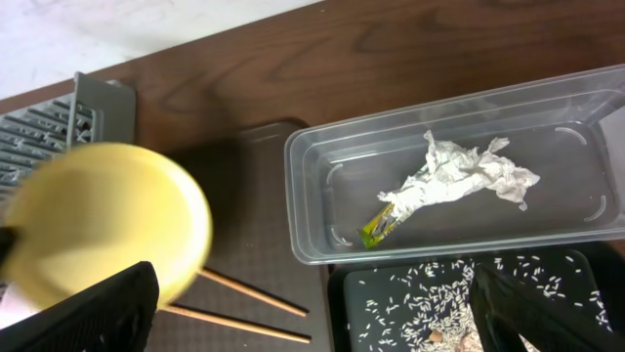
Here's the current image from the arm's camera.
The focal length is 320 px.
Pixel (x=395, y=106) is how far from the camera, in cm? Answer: It's roughly 40.1 centimeters from the lens.
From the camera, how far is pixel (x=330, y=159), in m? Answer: Maybe 0.393 meters.
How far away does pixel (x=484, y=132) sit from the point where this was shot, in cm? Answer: Looks like 35.5 centimeters.
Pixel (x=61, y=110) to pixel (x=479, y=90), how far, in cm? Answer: About 59.5 centimeters apart.
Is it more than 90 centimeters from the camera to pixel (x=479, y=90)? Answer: no
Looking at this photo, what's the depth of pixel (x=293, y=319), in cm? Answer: Pixel (x=293, y=319) sits about 38.3 centimeters away.
